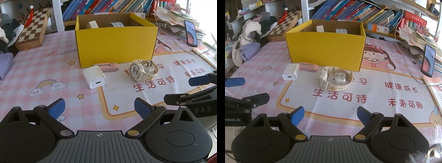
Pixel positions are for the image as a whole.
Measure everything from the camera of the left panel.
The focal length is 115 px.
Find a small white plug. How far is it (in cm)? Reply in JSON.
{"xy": [149, 66], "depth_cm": 29.1}
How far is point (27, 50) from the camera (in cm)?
45.4
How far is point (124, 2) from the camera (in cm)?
63.8
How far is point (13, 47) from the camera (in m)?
0.429
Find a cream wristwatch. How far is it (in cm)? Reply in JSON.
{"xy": [142, 71], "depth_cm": 26.1}
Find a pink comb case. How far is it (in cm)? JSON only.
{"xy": [108, 67], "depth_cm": 31.5}
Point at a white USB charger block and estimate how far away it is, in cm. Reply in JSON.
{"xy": [94, 77], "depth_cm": 26.7}
